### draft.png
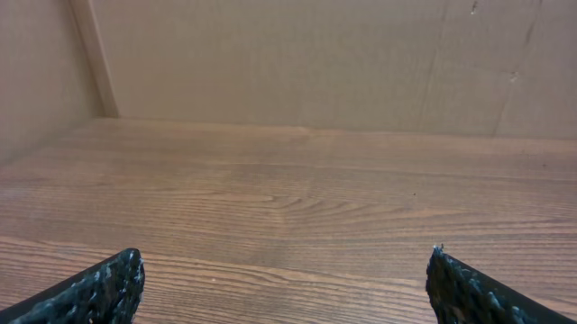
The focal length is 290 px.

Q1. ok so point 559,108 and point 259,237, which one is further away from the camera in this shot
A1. Point 559,108

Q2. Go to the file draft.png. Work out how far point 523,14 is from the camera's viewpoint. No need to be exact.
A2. 481 mm

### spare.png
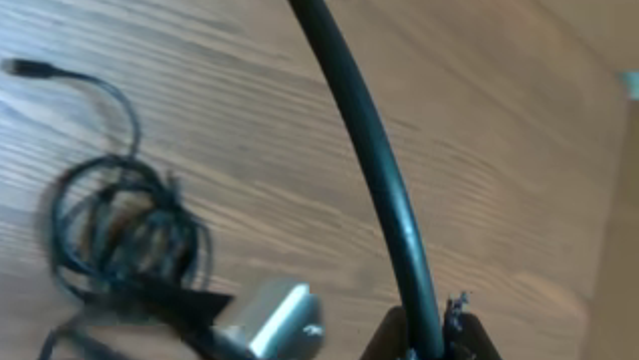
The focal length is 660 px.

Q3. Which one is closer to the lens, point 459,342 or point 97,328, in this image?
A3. Point 459,342

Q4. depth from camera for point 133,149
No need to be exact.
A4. 549 mm

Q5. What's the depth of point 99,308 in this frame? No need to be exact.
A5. 546 mm

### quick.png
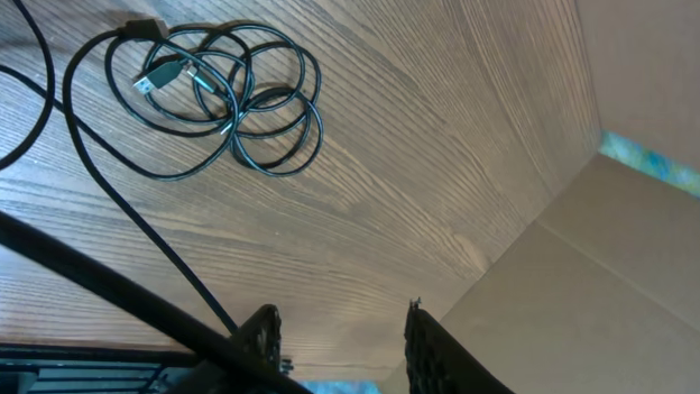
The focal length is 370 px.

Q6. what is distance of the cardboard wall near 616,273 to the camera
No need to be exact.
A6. 755 mm

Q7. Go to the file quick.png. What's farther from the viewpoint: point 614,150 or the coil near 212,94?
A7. Point 614,150

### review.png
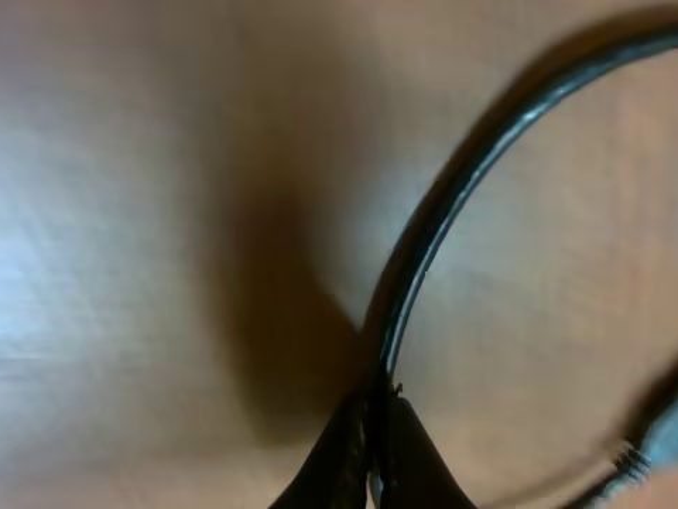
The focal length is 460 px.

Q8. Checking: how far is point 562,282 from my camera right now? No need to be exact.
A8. 98 mm

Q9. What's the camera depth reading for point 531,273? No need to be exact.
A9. 96 mm

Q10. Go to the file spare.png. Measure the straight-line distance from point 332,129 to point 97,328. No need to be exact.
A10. 270 mm

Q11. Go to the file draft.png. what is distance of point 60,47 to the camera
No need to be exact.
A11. 579 mm

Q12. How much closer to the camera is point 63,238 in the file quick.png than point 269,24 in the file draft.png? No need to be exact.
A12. 202 mm

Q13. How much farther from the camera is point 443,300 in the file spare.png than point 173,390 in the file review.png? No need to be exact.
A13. 714 mm

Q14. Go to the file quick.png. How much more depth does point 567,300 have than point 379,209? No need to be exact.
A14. 231 mm

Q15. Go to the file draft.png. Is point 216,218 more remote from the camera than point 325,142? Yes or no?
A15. No

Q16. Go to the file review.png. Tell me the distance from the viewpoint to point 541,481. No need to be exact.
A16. 128 mm

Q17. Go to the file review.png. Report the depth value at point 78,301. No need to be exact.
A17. 79 mm

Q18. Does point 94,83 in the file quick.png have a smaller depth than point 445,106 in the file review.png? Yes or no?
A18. No

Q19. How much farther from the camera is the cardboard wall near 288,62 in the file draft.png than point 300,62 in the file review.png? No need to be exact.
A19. 502 mm

